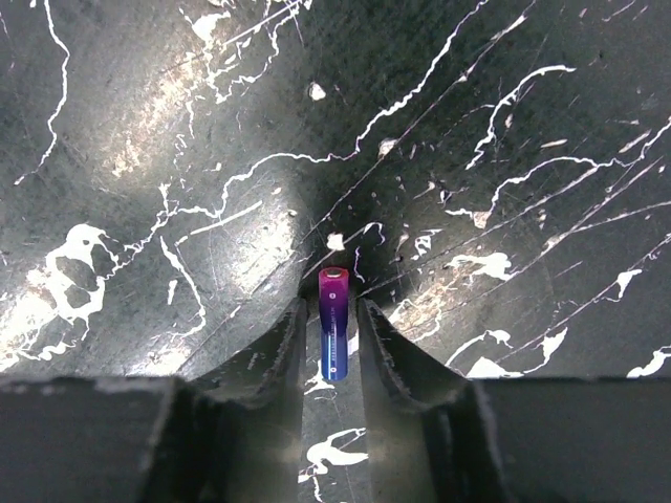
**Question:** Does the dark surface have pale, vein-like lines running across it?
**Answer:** Yes, many of them.

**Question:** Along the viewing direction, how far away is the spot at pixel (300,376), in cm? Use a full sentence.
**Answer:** The distance from the camera to the spot at pixel (300,376) is 13.1 cm.

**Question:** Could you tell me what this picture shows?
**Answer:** A small, shiny cylinder that fades from pink to dark blue lies between two dark gripper fingers on a black surface with white marble-like veins.

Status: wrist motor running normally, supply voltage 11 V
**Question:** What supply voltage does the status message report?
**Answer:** The reported supply voltage is 11 V.

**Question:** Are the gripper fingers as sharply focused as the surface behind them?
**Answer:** No, they're blurrier.

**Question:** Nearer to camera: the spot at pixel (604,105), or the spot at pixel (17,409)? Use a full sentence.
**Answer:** Checking the spot at pixel (604,105) against the spot at pixel (17,409), the one with less depth is the spot at pixel (17,409).

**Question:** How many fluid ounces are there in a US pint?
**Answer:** There are 16 US fluid ounces in a US pint.

